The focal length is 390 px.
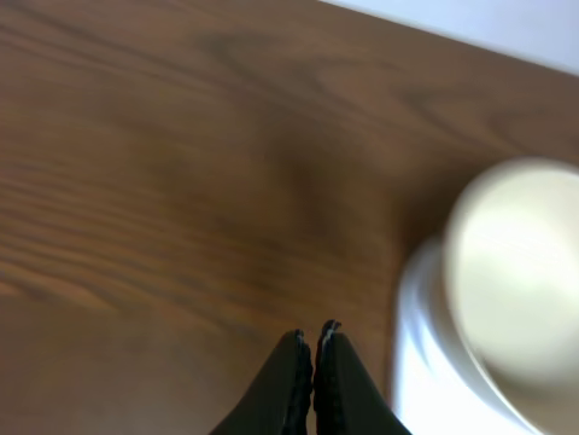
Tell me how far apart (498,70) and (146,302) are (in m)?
0.422

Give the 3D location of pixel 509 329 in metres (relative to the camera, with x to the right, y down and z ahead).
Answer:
(0.156, 0.079, 0.266)

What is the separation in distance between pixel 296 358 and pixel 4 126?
1.115ft

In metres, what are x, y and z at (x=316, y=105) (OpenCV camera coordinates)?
(0.026, -0.104, 0.365)

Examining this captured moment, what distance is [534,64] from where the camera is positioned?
429 millimetres

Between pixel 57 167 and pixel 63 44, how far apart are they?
0.400 feet

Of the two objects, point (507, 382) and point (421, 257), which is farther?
point (421, 257)

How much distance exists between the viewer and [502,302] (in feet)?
0.892

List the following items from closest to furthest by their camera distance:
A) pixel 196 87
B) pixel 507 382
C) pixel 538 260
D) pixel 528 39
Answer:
pixel 507 382 < pixel 538 260 < pixel 196 87 < pixel 528 39

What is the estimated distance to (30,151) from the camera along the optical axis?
1.023 feet

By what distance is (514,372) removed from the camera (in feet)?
0.830

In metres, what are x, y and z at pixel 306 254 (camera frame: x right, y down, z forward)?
(0.014, 0.029, 0.309)

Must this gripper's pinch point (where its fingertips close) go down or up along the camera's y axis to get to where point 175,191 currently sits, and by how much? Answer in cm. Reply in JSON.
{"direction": "up", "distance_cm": 5.4}

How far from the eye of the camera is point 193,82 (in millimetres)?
356

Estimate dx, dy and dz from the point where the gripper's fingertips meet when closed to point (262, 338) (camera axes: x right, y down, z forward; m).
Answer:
(-0.025, 0.052, 0.186)

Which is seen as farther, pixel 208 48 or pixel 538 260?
pixel 208 48

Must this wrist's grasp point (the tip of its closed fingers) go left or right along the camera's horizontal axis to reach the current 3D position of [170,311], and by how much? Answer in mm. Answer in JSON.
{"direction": "left", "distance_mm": 89}

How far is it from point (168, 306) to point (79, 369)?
0.065 metres

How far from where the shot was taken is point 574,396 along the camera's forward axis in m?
0.237

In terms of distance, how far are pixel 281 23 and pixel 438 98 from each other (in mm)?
176

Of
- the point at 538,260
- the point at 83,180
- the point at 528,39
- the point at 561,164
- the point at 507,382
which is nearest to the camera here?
the point at 507,382

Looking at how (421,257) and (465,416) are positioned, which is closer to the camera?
(465,416)

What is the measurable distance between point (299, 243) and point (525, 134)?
0.270m

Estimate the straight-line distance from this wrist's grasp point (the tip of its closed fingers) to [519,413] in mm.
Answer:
151

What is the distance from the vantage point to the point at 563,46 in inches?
16.15

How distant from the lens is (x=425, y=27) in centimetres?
42.3

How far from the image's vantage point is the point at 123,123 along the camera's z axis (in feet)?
1.086
